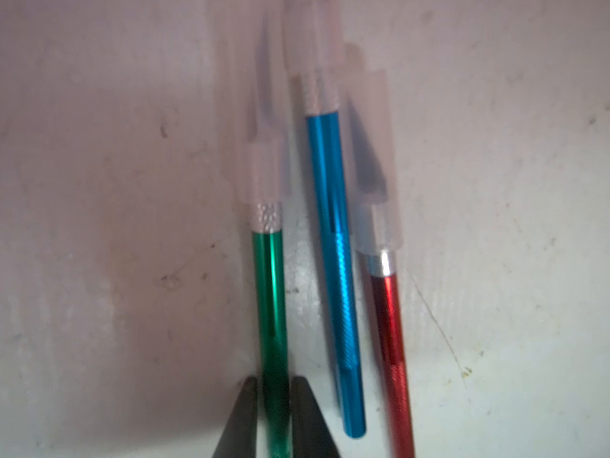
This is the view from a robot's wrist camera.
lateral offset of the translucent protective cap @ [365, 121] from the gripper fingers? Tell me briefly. 2 centimetres to the right to line up with the translucent protective cap @ [365, 121].
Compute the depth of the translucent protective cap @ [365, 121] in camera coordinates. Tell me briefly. Roughly 8 centimetres.
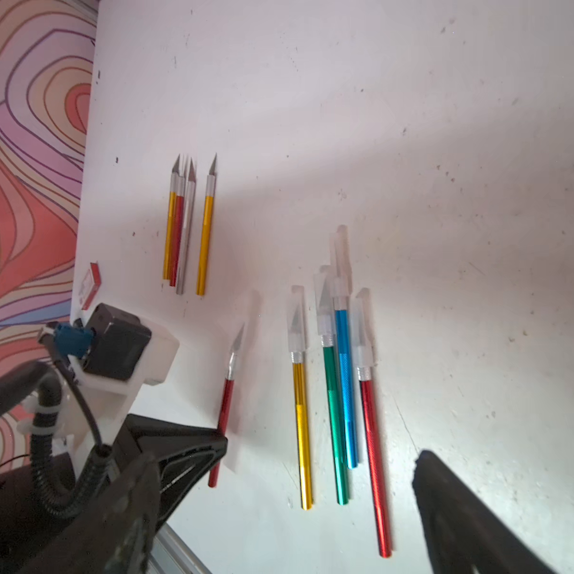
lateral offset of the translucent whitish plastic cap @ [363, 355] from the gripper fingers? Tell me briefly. 5 centimetres to the right to line up with the translucent whitish plastic cap @ [363, 355].
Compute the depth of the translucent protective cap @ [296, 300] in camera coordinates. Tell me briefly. Roughly 25 centimetres.
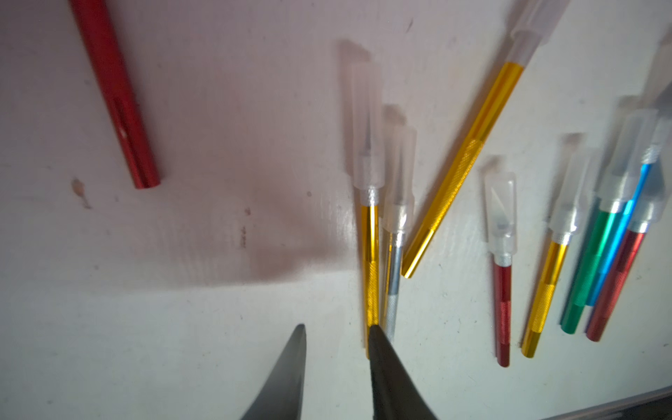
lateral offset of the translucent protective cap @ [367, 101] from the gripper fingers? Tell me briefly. 1 centimetre to the right to line up with the translucent protective cap @ [367, 101].
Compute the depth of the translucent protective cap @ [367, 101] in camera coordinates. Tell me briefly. Roughly 9 centimetres.
